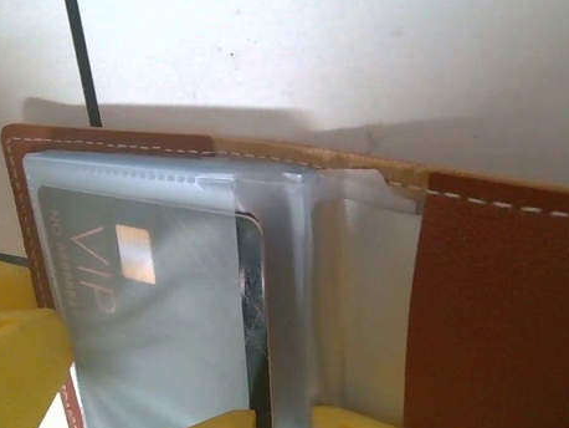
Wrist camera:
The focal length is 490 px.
<question>Which would the camera see as farther away: the spot at (x=481, y=98) or the spot at (x=50, y=346)? Tell me briefly.</question>
<answer>the spot at (x=50, y=346)</answer>
<question>What's the depth to the spot at (x=70, y=65)? Answer in a sentence.</question>
<answer>The depth is 10.8 cm.</answer>
<question>I'm checking: the spot at (x=487, y=57) further than 14 cm from the camera? Reply YES or NO.</question>
<answer>NO.</answer>
<question>How far away does the spot at (x=459, y=235) sit from the point where this was shot? Tell me briefly.</question>
<answer>Close to 6.5 cm.</answer>
<question>The spot at (x=70, y=65) and the spot at (x=481, y=98): distance? Tell me briefly.</question>
<answer>Roughly 8.5 cm.</answer>
<question>The spot at (x=259, y=251) is how far from the camera? Tell me briefly.</question>
<answer>Somewhere near 7.8 cm.</answer>
<question>What depth does the camera see the spot at (x=487, y=27) at? Tell me briefly.</question>
<answer>About 6.5 cm from the camera.</answer>
